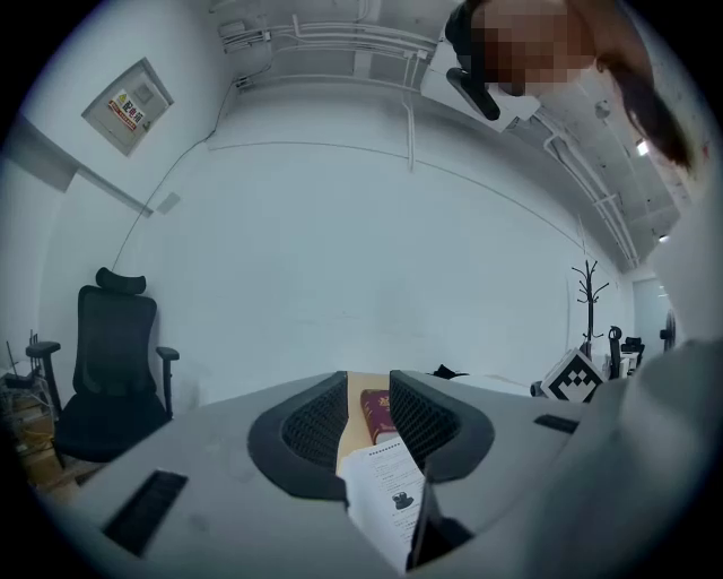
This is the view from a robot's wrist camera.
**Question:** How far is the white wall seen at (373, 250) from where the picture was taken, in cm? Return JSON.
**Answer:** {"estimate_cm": 88.3}

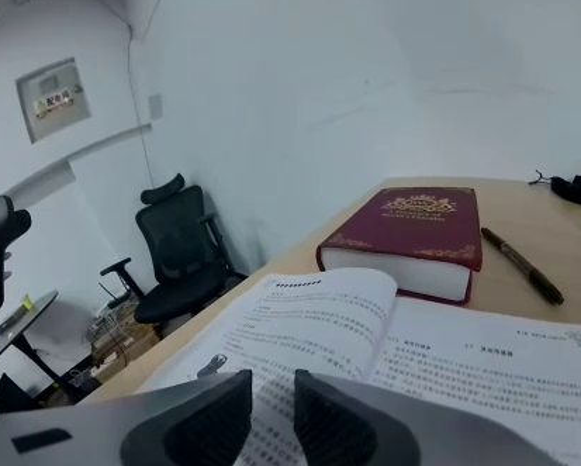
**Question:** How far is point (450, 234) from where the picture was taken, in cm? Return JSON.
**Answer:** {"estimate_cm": 18.1}

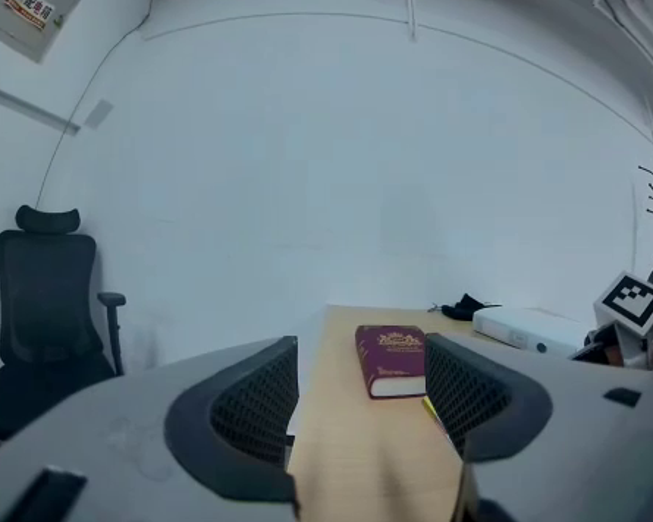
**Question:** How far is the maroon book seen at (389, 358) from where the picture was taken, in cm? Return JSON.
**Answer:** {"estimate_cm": 38.5}

